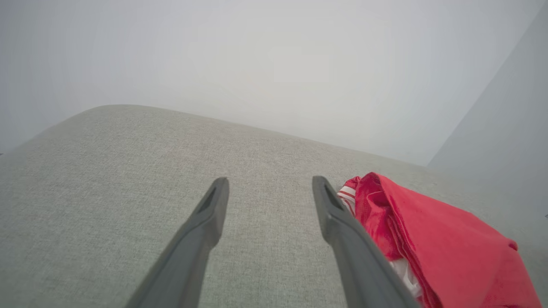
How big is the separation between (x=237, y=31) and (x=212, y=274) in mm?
513

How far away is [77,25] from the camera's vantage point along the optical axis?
18.57 inches

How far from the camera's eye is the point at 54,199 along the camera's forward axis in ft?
0.658

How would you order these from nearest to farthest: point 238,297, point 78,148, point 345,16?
1. point 238,297
2. point 78,148
3. point 345,16

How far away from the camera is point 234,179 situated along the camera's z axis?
262 mm

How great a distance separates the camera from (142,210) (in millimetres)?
208

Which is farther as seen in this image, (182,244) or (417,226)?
(417,226)

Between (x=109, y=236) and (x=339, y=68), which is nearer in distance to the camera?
(x=109, y=236)

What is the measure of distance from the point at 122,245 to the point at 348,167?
294 millimetres

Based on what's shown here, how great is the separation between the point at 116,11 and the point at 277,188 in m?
0.555

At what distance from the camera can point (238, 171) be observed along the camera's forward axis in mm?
277

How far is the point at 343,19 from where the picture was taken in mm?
504

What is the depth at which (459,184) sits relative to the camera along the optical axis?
35.4cm

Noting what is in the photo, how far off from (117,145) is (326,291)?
30.9cm

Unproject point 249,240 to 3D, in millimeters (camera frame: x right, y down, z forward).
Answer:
(-23, 90, 203)

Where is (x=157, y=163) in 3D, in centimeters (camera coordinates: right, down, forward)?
(-14.7, 2.1, 26.5)

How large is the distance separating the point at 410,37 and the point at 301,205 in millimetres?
565

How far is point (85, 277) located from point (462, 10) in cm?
84.8

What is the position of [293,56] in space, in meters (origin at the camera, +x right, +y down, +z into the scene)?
(0.054, -0.237, 0.547)

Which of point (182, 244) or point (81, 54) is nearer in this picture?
point (182, 244)

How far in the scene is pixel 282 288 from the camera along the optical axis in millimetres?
176

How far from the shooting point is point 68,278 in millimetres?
151

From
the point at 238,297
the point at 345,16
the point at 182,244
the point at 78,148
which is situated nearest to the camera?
the point at 182,244
